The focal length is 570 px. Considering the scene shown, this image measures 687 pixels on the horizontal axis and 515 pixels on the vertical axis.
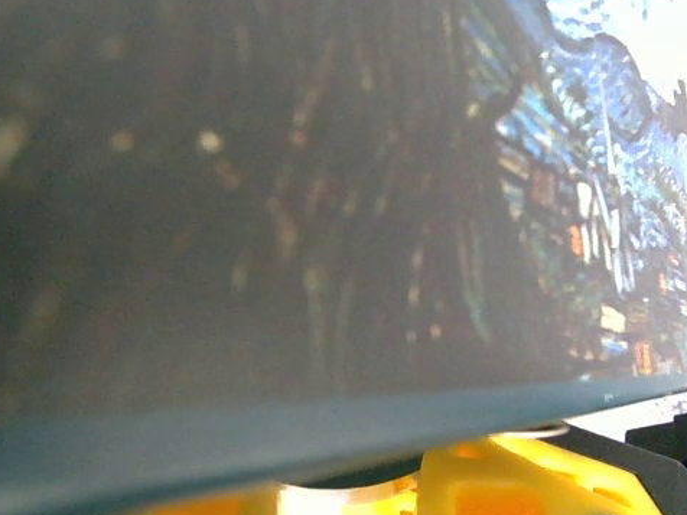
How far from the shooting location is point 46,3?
34mm

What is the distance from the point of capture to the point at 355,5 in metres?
0.052

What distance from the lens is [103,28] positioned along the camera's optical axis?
0.036m

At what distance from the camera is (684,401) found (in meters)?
0.607

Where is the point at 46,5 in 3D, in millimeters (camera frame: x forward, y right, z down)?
(34, -18, -16)

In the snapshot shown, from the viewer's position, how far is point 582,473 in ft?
0.390

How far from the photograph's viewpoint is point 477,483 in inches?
2.79

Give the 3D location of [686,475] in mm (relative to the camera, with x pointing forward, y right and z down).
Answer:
(122, 74, 47)

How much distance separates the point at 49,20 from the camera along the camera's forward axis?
0.034 metres

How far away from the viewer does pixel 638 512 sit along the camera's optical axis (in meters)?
0.115

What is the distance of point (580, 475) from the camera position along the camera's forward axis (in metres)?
0.119
